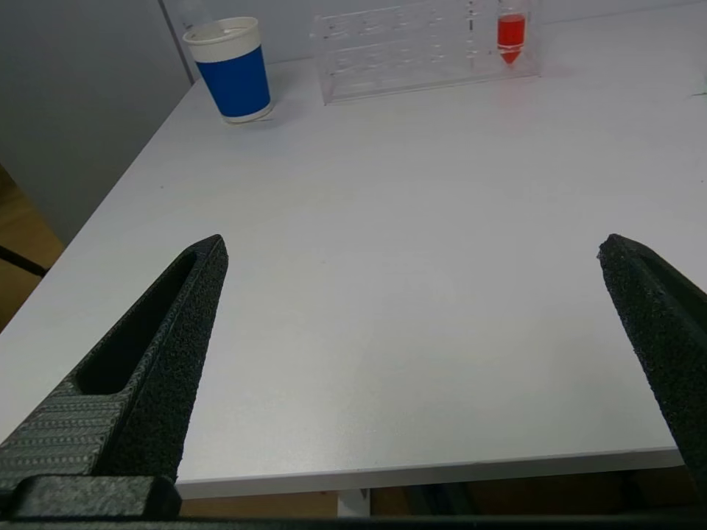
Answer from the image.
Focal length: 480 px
Report the depth value at the spot at pixel 238,235. No need to be exact.
about 37 centimetres
How far from the spot at pixel 255,352 is the spot at pixel 238,235? No need to be exact.
about 12 centimetres
please estimate depth for the spot at pixel 4,23
No need to be exact.
about 71 centimetres
what is distance of the spot at pixel 602,327 to the camera
No need to be exact.
about 25 centimetres
Estimate depth: the spot at pixel 294,110. No need to be exact.
about 54 centimetres
Could you estimate how far the spot at pixel 513,99 is from the camera? No need to be exact.
about 47 centimetres
Which is closer to where the photo was taken from, the spot at pixel 560,23 or the spot at pixel 255,352?
the spot at pixel 255,352
how far apart the spot at pixel 602,327 and the spot at pixel 560,23
No need to be exact.
about 54 centimetres
